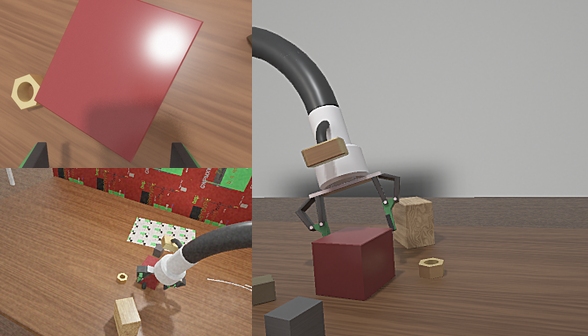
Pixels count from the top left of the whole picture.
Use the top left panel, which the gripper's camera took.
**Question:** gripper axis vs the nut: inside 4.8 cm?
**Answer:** No

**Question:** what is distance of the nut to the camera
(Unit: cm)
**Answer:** The depth of the nut is 18.6 cm.

